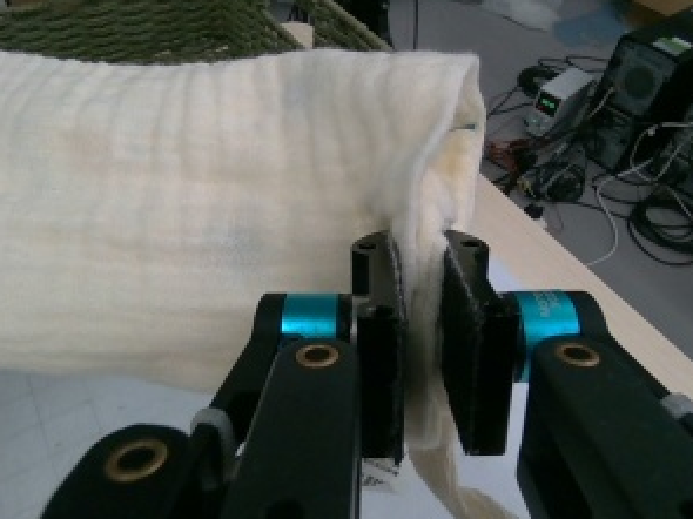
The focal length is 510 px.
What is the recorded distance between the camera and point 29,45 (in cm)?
41.5

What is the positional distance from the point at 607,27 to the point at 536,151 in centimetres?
110.2

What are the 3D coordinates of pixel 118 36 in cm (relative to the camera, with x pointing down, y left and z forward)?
(-19.5, 19.9, 44.8)

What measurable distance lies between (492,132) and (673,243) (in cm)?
60.4

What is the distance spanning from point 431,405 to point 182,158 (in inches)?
4.36

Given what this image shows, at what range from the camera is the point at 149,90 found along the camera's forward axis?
0.175 metres

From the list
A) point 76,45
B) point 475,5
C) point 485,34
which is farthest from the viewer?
point 475,5

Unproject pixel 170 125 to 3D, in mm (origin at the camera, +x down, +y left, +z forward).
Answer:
(-43, 57, 166)

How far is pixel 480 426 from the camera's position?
0.079 meters

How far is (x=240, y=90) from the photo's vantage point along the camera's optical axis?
0.169 m

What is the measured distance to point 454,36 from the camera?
1992 mm

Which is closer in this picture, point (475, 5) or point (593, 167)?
point (593, 167)

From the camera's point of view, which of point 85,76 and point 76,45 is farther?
point 76,45

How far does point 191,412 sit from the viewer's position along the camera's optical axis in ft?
0.890

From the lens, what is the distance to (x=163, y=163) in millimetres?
161

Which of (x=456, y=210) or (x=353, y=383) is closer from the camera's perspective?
(x=353, y=383)

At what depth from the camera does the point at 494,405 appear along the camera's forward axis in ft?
0.254

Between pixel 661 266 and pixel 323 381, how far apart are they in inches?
57.52

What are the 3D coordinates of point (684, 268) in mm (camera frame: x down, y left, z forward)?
(24, -870, 1280)

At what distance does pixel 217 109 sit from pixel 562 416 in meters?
0.144

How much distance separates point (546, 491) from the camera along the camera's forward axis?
0.219 feet

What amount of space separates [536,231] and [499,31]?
6.357 ft

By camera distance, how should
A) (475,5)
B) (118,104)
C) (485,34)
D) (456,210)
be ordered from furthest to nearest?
(475,5) > (485,34) > (118,104) > (456,210)
